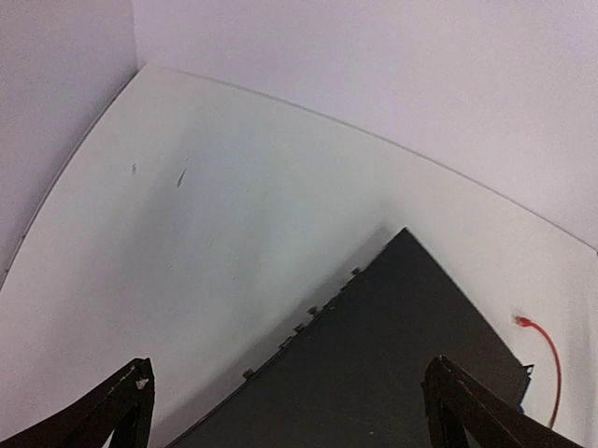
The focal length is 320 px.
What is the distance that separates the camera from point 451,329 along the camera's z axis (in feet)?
1.05

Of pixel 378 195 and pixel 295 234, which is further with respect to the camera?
pixel 378 195

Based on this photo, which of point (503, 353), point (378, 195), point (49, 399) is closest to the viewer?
point (49, 399)

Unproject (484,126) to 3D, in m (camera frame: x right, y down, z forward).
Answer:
(0.298, -0.142, 0.413)

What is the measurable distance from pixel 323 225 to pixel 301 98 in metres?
0.20

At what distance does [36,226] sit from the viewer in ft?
0.97

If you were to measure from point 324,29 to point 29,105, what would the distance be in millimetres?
364

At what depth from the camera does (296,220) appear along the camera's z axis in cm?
38.5

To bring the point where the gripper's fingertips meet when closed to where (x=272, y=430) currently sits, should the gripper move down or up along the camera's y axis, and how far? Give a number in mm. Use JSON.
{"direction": "down", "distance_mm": 130}

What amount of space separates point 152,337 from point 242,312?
0.10m

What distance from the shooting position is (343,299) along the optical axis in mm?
306

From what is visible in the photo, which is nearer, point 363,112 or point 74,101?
point 74,101

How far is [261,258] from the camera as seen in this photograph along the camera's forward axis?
352 millimetres

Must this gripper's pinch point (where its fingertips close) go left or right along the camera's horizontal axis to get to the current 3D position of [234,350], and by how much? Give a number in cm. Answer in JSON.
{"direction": "left", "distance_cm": 5.6}

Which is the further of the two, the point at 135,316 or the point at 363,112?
the point at 363,112

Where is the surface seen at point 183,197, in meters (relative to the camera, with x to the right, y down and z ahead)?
(-0.126, -0.025, 0.363)

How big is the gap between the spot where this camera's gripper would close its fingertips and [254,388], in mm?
183

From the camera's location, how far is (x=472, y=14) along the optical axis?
282mm

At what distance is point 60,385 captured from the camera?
9.09 inches

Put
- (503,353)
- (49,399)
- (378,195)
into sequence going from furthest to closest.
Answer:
1. (378,195)
2. (503,353)
3. (49,399)

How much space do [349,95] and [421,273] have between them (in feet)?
0.88

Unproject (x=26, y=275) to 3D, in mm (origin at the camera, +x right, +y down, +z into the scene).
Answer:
(-295, 64, 267)

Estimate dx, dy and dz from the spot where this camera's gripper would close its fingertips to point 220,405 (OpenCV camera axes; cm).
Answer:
(-6.0, 10.7, 14.3)

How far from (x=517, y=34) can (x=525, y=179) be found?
292mm

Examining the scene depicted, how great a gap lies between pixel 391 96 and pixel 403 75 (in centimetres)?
4.1

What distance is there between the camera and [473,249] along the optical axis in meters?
0.44

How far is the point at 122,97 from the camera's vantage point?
0.41m
